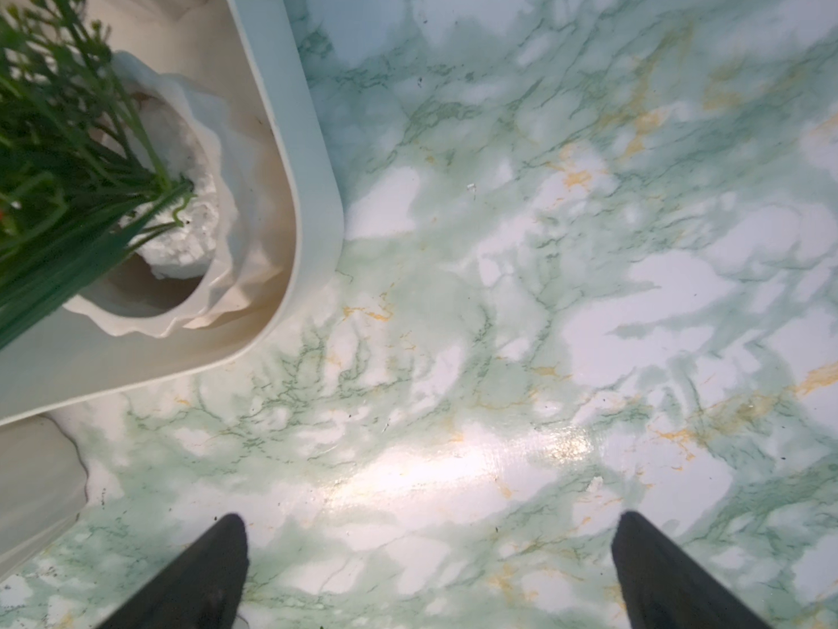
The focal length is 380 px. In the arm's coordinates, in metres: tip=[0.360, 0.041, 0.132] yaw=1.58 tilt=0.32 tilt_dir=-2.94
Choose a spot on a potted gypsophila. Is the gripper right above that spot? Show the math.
Potted gypsophila: at (14, 184)
Where the gripper would land: (435, 380)
Offset right in the image ≈ -0.089 m
Offset up in the image ≈ 0.078 m
Image right, in the arm's axes = (cos(yaw), sin(yaw)) = (cos(1.58), sin(1.58)) = (-0.009, 1.000)
Image up, in the arm's axes = (-sin(yaw), cos(yaw)) = (-1.000, -0.009)
Move = offset right × image right + offset up × image up = -0.089 × (-0.009, 1.000) + 0.078 × (-1.000, -0.009) = (-0.077, -0.090) m
Target = tip + move = (0.360, 0.041) + (-0.077, -0.090) = (0.283, -0.049) m
Length of the move = √((-0.077)² + (-0.090)²) = 0.118 m
Lined up (within 0.02 m)? 0.118 ≥ 0.02, so no
